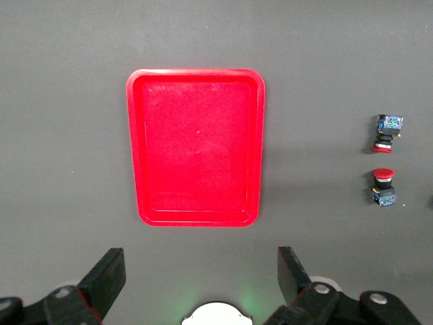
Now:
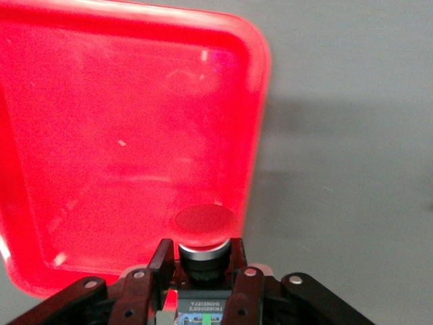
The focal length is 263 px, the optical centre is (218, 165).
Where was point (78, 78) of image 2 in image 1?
[179, 103]
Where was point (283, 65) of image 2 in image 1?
[272, 87]
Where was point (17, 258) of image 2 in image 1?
[142, 203]
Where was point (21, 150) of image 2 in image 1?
[148, 141]
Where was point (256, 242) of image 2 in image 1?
[270, 181]
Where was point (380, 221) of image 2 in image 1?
[335, 161]
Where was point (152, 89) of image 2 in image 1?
[213, 104]
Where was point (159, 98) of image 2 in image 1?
[216, 108]
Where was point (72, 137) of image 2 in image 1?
[174, 131]
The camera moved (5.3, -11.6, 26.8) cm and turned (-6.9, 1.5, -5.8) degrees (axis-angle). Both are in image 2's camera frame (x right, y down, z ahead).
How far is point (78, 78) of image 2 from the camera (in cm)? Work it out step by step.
Same point in image 1: (179, 103)
Lens distortion: small
Corrected for the turn = (179, 103) rotated by (6.9, -1.5, 5.8) degrees = (179, 64)
Parallax in x = 179 − 78 = 101 px
Pixels from centre = 179 − 218 = -39 px
Depth = (focal length × move right − pixels from centre × move ahead) / parallax = (263 × 5.3 − (-39) × 26.8) / 101 = (1393.9 − (-1045.2)) / 101 = 2439.1 / 101 = 24.1 cm
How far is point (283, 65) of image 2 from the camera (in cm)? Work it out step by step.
Same point in image 1: (272, 87)
Lens distortion: small
Corrected for the turn = (272, 87) rotated by (6.9, -1.5, 5.8) degrees = (277, 58)
Parallax in y = 58 − 65 = -7 px, too small to triangulate
Depth ≈ 23.5 cm
